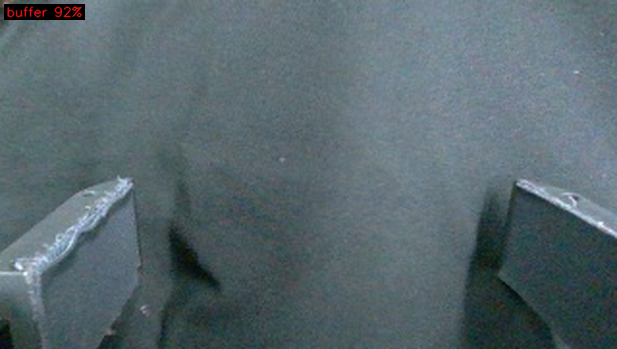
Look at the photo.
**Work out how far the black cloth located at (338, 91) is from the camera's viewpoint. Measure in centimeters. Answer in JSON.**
{"value_cm": 10.7}

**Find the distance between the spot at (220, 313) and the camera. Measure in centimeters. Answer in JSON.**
{"value_cm": 9.8}

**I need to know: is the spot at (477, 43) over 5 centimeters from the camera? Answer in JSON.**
{"value": true}

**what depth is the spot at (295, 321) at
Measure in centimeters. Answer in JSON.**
{"value_cm": 9.6}

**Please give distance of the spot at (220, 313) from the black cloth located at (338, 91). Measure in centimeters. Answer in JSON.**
{"value_cm": 6.2}

